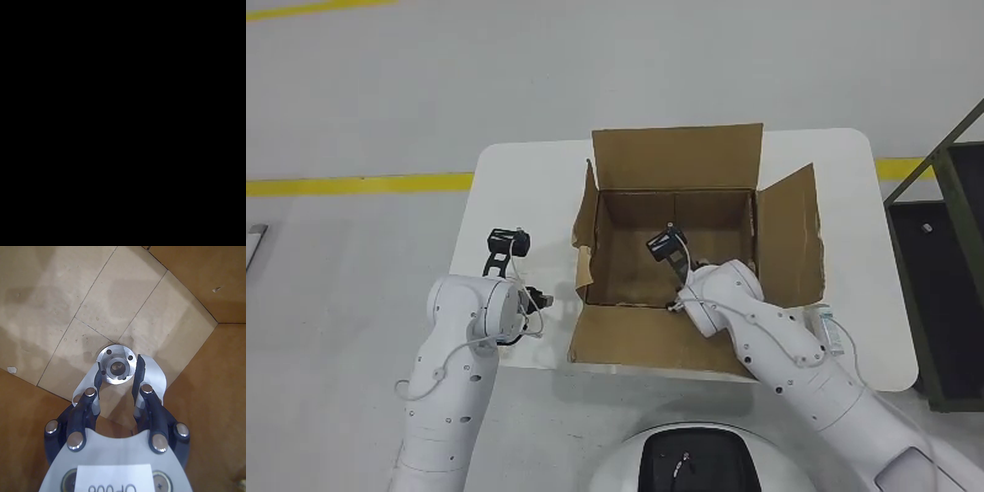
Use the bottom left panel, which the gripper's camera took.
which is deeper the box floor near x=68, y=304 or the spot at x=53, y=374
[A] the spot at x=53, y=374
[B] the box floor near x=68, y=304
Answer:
[A] the spot at x=53, y=374
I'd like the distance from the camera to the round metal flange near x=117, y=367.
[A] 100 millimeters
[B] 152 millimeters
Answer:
[B] 152 millimeters
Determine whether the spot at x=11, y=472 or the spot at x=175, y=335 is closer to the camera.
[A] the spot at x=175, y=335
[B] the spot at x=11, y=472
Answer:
[B] the spot at x=11, y=472
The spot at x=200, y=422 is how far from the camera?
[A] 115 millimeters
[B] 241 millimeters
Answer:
[A] 115 millimeters
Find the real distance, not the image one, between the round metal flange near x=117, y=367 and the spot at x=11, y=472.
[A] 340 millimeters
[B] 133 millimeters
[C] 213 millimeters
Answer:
[B] 133 millimeters
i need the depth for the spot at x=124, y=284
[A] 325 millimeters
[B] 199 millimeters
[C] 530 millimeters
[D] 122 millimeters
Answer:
[D] 122 millimeters
